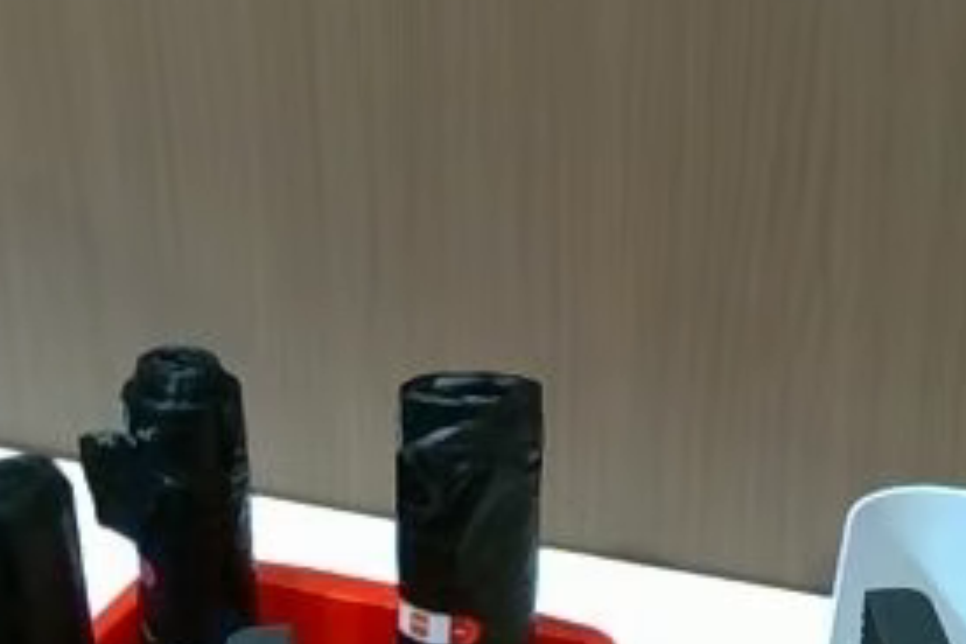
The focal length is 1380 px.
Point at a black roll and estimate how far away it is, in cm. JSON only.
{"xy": [467, 463], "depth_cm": 41.4}
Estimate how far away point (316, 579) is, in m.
0.50
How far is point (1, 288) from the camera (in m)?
0.70
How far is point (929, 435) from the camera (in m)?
0.57
